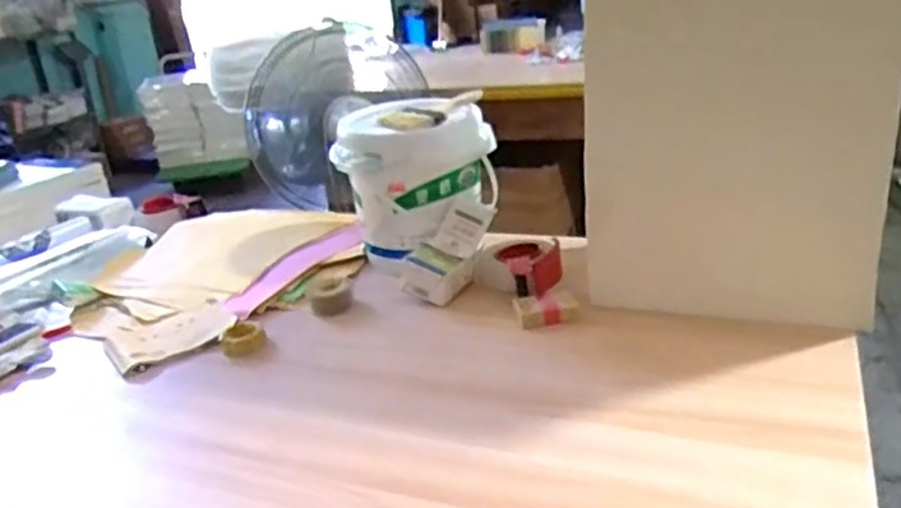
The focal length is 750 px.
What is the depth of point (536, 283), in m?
1.141
